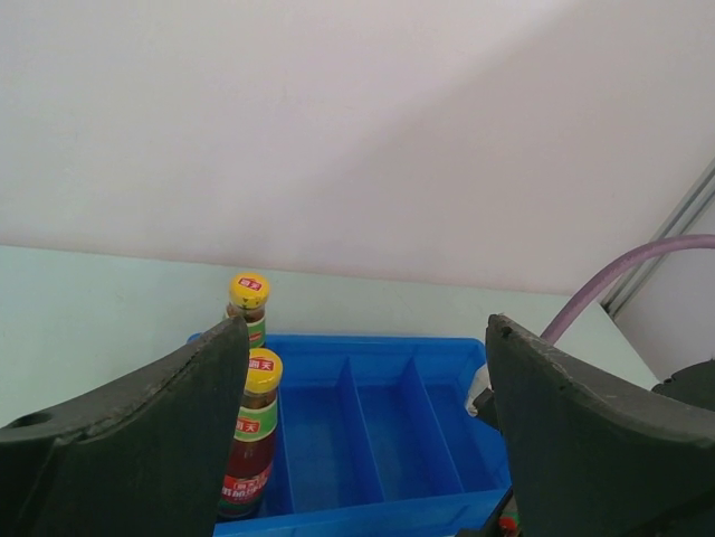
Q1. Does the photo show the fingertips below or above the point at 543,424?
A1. above

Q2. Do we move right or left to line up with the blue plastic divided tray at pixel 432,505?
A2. right

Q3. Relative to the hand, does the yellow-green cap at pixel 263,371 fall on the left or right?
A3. left

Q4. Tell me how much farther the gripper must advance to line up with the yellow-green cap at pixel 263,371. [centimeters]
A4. ~7.7 cm

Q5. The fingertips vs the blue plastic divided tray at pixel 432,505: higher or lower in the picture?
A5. higher

